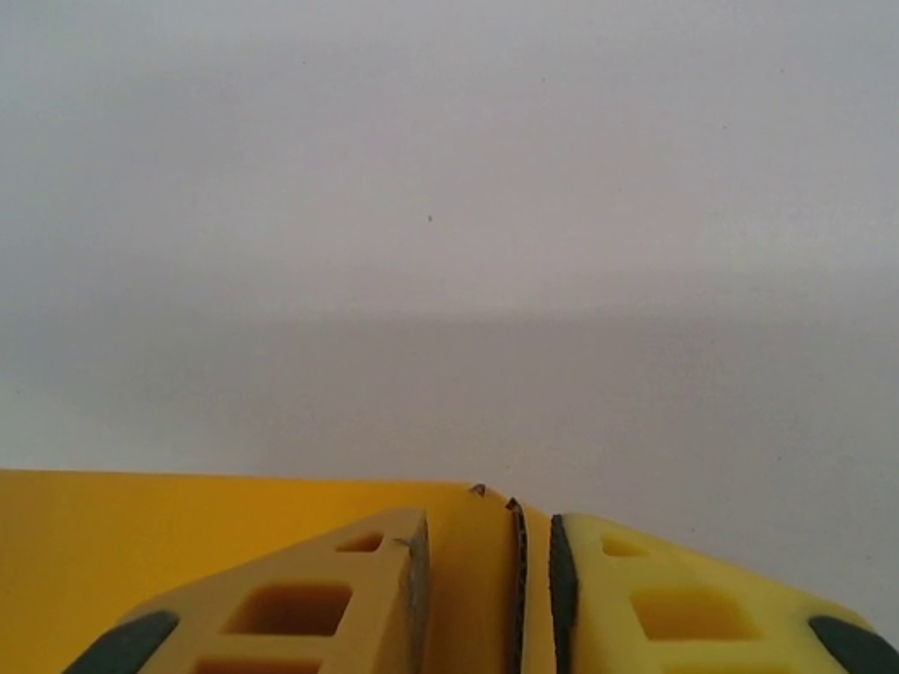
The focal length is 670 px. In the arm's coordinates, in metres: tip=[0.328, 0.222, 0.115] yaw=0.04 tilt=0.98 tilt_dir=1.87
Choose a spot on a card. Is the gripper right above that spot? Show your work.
Card: pixel (110, 541)
Going straight down, the gripper lands at: (519, 560)
Error right in the picture: about -0.086 m
Error up in the picture: about 0.007 m
Picture right, in the arm's axes = (cos(yaw), sin(yaw)) = (cos(0.04), sin(0.04)) = (0.999, 0.040)
Picture up, in the arm's axes = (-sin(yaw), cos(yaw)) = (-0.040, 0.999)
Move = error right * picture right + error up * picture up = -0.086 * (0.999, 0.040) + 0.007 * (-0.040, 0.999) = (-0.086, 0.004) m
Goal = tip + move = (0.328, 0.222) + (-0.086, 0.004) = (0.242, 0.226) m
Length of the move = sqrt((-0.086)^2 + 0.004^2) = 0.086 m
Lined up (within 0.02 m)? 0.086 >= 0.02, so no
